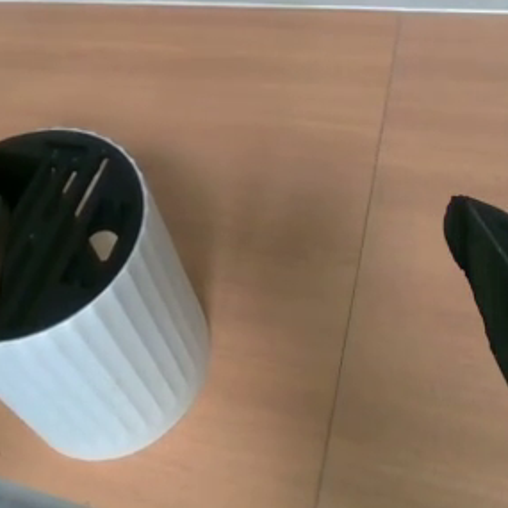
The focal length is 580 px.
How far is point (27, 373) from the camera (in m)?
0.32
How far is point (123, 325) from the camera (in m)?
0.33
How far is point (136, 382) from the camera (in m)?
0.37
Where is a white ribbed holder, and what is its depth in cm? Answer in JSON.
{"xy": [102, 343], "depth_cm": 32.4}
